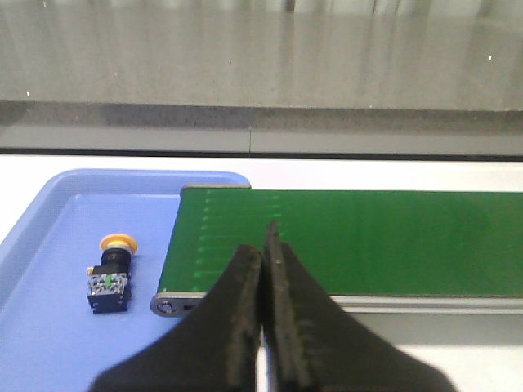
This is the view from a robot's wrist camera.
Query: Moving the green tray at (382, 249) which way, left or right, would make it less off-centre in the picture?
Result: left
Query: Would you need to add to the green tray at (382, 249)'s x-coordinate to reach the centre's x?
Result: no
